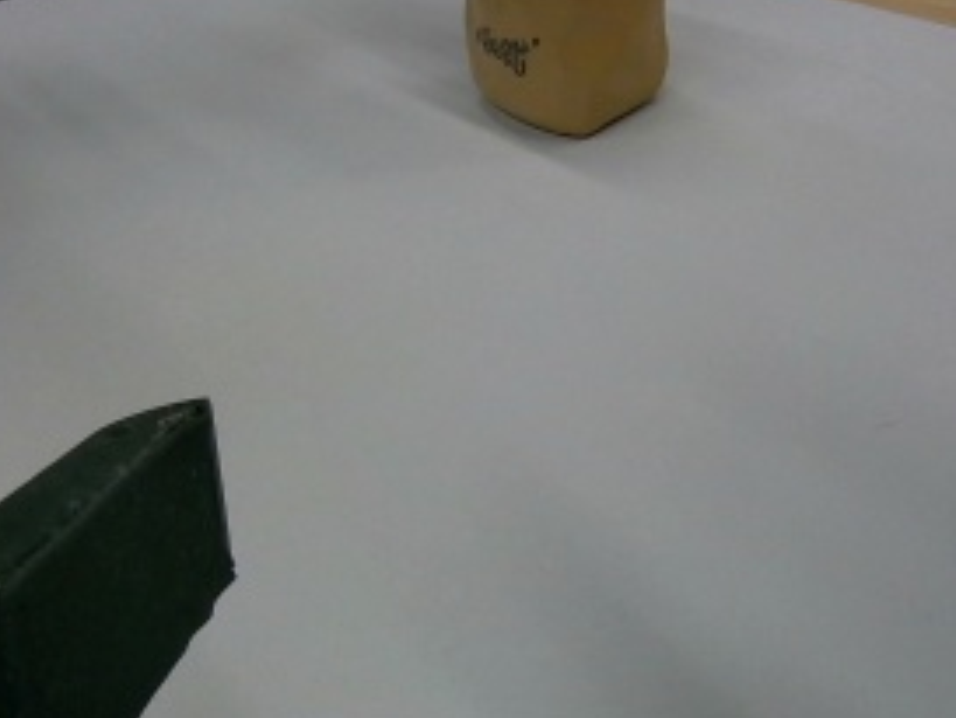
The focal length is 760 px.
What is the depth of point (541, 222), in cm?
26.6
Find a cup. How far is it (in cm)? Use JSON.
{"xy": [569, 43], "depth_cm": 27.6}
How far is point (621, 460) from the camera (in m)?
0.192
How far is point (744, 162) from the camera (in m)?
0.279
